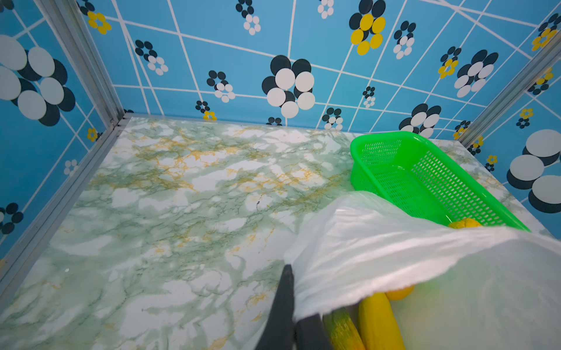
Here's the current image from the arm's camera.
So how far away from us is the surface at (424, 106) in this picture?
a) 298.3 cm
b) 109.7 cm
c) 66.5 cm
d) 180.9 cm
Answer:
c)
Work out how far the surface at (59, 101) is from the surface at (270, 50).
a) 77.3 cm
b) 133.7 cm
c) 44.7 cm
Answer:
c)
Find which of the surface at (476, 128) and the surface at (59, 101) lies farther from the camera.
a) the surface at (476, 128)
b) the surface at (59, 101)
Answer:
a)
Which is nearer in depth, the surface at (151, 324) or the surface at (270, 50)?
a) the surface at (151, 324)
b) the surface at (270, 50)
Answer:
a)
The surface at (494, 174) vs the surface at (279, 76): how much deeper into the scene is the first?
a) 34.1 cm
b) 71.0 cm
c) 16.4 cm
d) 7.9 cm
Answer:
c)
